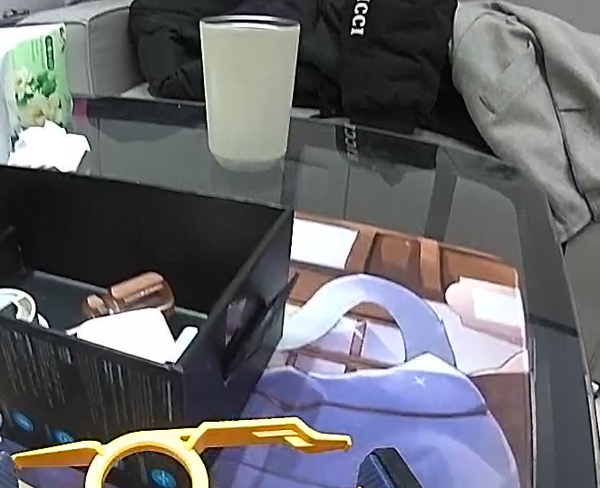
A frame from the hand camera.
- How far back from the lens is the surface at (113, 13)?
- approx. 0.971 m
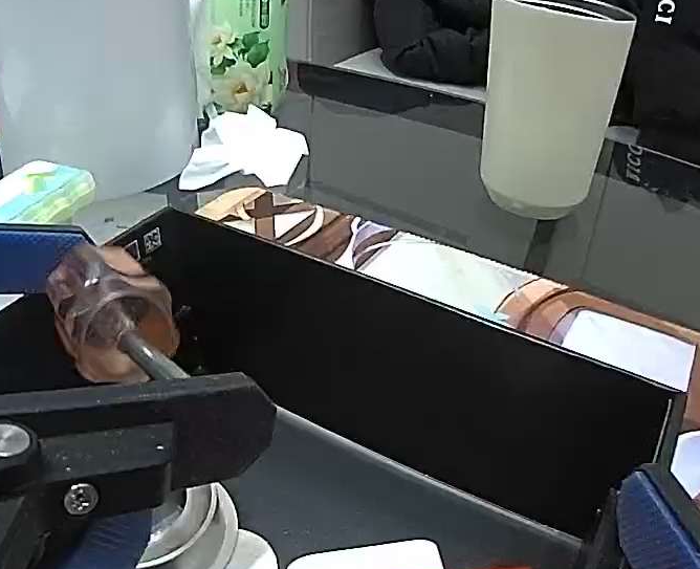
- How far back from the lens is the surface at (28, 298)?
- approx. 0.173 m
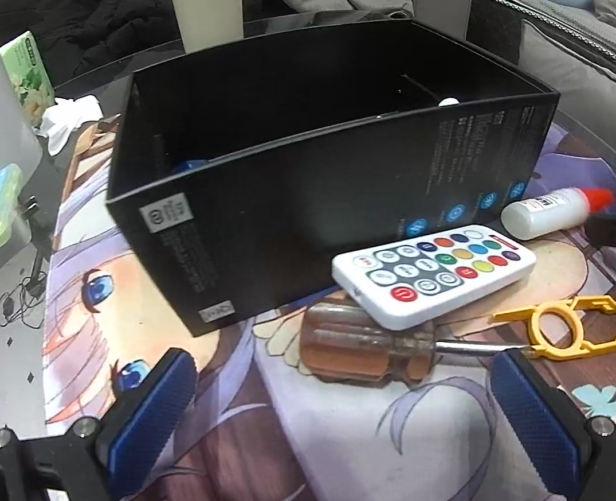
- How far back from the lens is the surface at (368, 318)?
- approx. 0.111 m
